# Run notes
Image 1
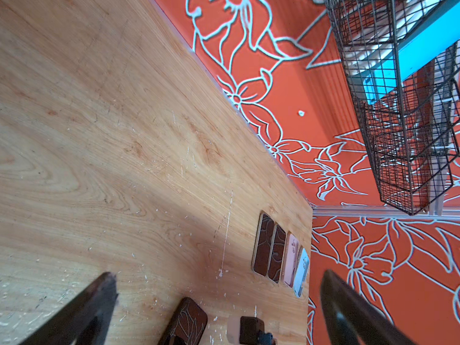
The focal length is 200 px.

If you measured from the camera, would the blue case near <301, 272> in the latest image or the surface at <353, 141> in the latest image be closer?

the surface at <353, 141> in the latest image

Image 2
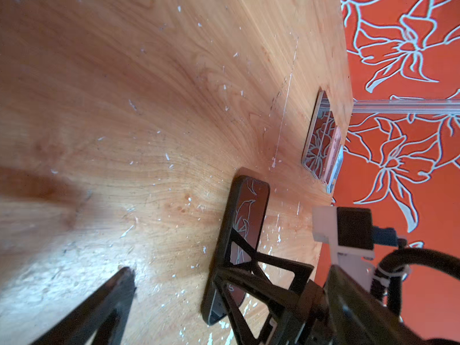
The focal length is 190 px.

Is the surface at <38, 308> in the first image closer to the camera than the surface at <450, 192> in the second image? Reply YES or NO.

YES

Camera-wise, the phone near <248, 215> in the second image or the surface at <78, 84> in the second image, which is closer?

the surface at <78, 84> in the second image

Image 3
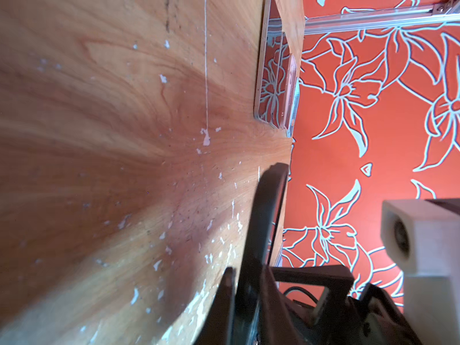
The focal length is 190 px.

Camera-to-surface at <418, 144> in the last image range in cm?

about 56.0 cm

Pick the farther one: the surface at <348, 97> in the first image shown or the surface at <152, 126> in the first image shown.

the surface at <348, 97> in the first image shown

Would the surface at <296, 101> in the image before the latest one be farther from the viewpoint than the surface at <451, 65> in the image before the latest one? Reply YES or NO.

NO

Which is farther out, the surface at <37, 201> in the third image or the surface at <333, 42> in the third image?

the surface at <333, 42> in the third image

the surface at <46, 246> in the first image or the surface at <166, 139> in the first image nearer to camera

the surface at <46, 246> in the first image

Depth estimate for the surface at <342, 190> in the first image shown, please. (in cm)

about 84.0 cm

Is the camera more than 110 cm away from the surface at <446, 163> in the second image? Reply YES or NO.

NO

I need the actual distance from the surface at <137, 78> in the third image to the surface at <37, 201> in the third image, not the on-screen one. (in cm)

about 6.3 cm

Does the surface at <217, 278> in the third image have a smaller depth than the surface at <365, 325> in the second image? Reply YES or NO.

NO

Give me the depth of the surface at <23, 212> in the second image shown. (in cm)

about 8.7 cm

